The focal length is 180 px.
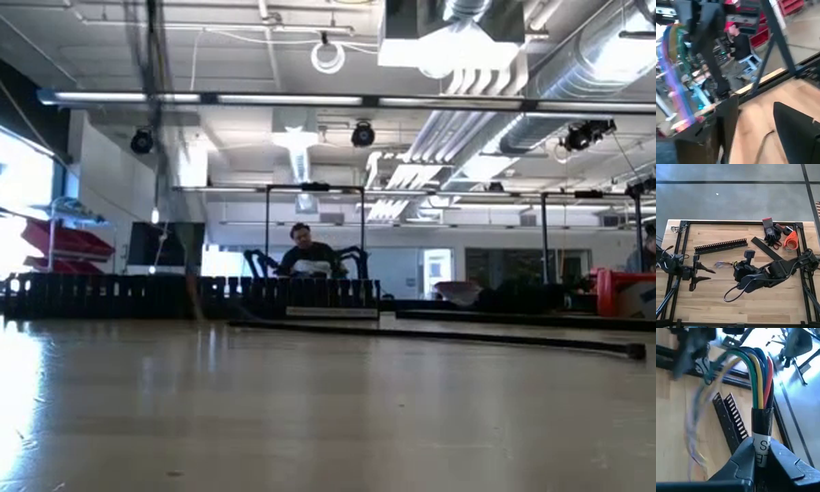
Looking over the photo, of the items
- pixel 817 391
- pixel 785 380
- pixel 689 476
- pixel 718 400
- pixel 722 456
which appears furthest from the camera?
pixel 817 391

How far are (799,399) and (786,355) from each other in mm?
867

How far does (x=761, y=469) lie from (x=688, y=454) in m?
0.39

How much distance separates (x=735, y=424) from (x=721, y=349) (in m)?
0.36

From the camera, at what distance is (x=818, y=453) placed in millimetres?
2380

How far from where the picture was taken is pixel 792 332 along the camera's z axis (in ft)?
9.60

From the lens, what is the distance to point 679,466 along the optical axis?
0.42m

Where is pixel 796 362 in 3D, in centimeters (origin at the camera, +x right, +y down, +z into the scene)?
(109.2, -89.3, 330.8)

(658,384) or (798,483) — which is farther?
(658,384)

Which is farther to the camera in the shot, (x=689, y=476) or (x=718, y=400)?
(x=718, y=400)

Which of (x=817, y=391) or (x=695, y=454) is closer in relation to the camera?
(x=695, y=454)

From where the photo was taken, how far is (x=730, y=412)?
0.57 metres

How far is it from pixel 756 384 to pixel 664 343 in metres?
0.59

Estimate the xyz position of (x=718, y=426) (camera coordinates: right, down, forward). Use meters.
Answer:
(-0.057, 0.052, 0.538)

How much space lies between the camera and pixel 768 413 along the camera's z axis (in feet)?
0.29

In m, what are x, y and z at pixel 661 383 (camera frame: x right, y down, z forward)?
(-0.215, -0.074, 0.509)

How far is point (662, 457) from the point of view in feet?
1.34

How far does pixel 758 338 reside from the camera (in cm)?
321.2

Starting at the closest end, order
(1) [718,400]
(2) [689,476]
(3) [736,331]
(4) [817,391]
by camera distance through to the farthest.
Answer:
(3) [736,331] → (2) [689,476] → (1) [718,400] → (4) [817,391]

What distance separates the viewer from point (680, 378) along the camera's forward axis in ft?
1.83

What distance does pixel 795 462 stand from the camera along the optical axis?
0.07 m

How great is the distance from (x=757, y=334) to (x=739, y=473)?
11.442 ft

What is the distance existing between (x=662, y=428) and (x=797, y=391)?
9.193ft
